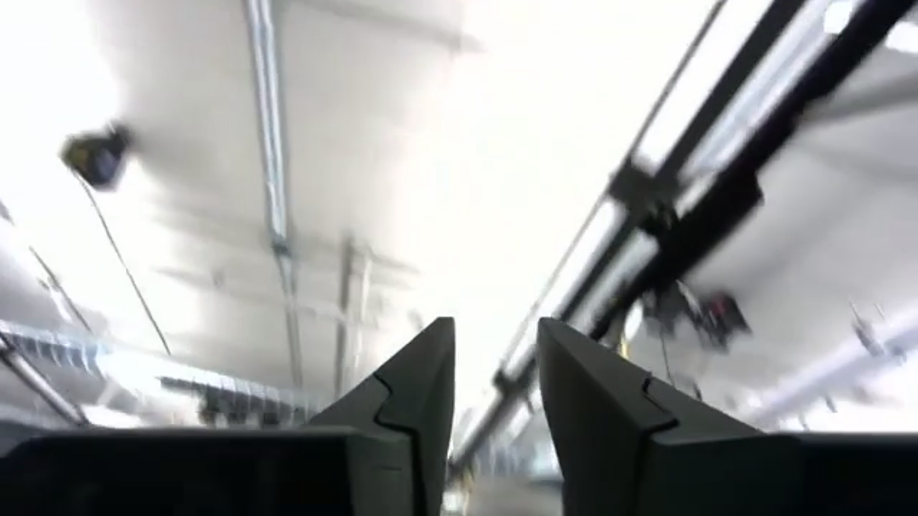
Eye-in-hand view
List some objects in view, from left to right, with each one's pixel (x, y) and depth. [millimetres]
- silver metal pipe: [10, 356]; 2807 mm
- silver metal pipe: [55, 349]; 3026 mm
- black stage light: [98, 158]; 1814 mm
- fluorescent light fixture: [136, 373]; 3277 mm
- silver metal pipe: [289, 277]; 2420 mm
- silver metal pipe: [349, 252]; 2150 mm
- silver metal pipe: [365, 287]; 2355 mm
- black stage light: [719, 316]; 1745 mm
- silver metal pipe: [852, 363]; 1760 mm

